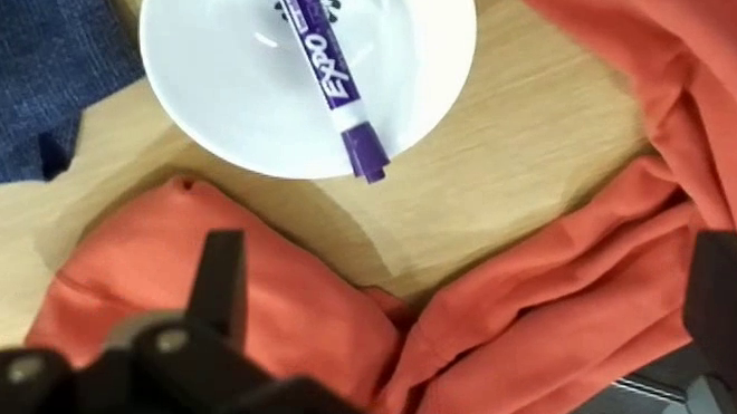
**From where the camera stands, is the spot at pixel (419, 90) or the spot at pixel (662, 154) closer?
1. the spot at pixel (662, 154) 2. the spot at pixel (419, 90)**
2

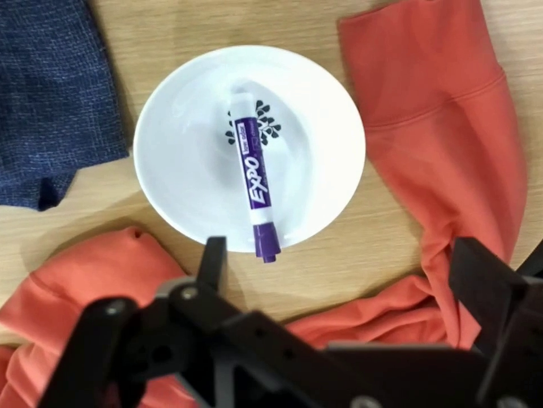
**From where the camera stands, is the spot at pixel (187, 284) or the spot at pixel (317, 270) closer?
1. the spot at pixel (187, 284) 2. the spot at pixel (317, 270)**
1

